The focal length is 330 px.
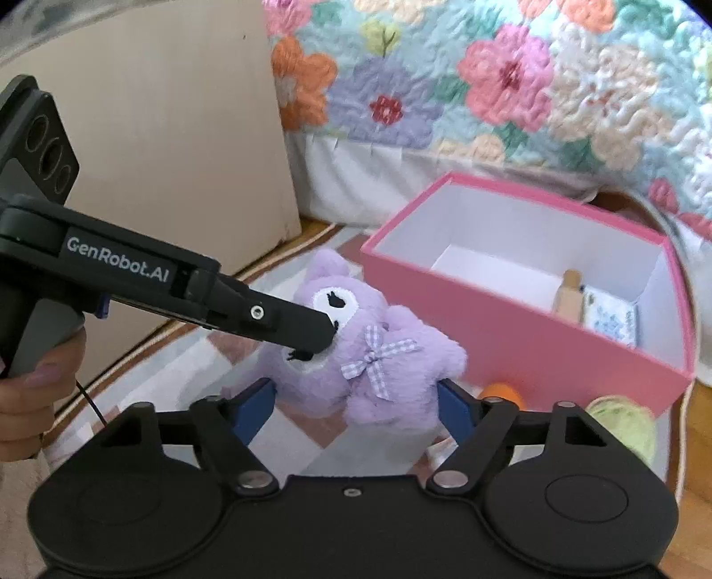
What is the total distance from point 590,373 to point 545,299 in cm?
16.6

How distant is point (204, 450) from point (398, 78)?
468 mm

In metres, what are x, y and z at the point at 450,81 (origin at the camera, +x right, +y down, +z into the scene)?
(0.135, -0.312, 0.362)

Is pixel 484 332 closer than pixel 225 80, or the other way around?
pixel 484 332

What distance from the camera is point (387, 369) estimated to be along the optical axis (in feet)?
0.43

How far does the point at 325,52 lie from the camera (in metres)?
0.36

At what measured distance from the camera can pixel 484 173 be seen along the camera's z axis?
399mm

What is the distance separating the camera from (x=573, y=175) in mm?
322

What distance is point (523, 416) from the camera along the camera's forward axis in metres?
0.08

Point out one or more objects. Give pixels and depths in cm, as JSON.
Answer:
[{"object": "flowered quilt", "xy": [512, 89], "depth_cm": 31.5}]

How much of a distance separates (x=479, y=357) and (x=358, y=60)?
15.78 inches

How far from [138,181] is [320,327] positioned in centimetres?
30.2

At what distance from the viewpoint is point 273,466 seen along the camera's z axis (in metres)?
0.24

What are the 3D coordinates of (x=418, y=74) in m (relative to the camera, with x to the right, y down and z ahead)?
(0.091, -0.318, 0.360)

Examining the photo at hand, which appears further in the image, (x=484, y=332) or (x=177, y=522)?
(x=484, y=332)

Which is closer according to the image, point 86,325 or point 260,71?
point 86,325

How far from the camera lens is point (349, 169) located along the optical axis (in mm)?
458

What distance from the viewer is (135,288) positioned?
8.2 cm
